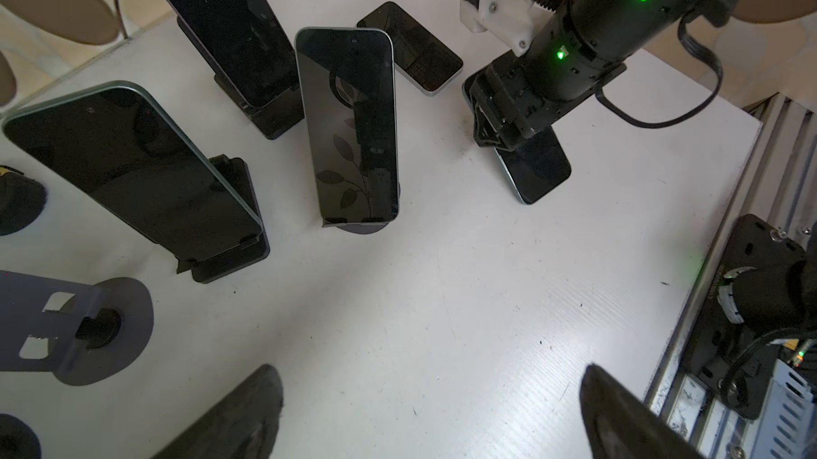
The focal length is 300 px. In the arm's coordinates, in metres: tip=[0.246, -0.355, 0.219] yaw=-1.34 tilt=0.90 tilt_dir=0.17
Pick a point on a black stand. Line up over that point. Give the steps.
Black stand: at (212, 268)
Where the gripper would land: (413, 367)
Gap right in the image: about -0.194 m
Gap up in the image: about 0.082 m
Image right, in the arm's axes = (cos(yaw), sin(yaw)) = (cos(-1.34), sin(-1.34)) = (0.229, -0.973)
Image up, in the arm's axes = (-sin(yaw), cos(yaw)) = (0.973, 0.229)
Move = gap right * image right + gap up * image up = -0.194 * (0.229, -0.973) + 0.082 * (0.973, 0.229) = (0.035, 0.208) m
New position = tip + move = (0.246, -0.355) + (0.035, 0.208) = (0.281, -0.147) m
Distance to move = sqrt(0.035^2 + 0.208^2) = 0.211 m
Lined up already (within 0.02 m)? 0.211 >= 0.02, so no
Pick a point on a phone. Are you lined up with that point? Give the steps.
Phone: at (428, 63)
Where the gripper would land: (413, 367)
Gap right in the image: about 0.014 m
Gap up in the image: about 0.336 m
Image right, in the arm's axes = (cos(yaw), sin(yaw)) = (cos(-1.34), sin(-1.34)) = (0.229, -0.973)
Image up, in the arm's axes = (-sin(yaw), cos(yaw)) = (0.973, 0.229)
Move = gap right * image right + gap up * image up = 0.014 * (0.229, -0.973) + 0.336 * (0.973, 0.229) = (0.330, 0.063) m
New position = tip + move = (0.246, -0.355) + (0.330, 0.063) = (0.576, -0.292) m
Distance to move = sqrt(0.330^2 + 0.063^2) = 0.336 m
Lined up (within 0.02 m)? 0.336 >= 0.02, so no
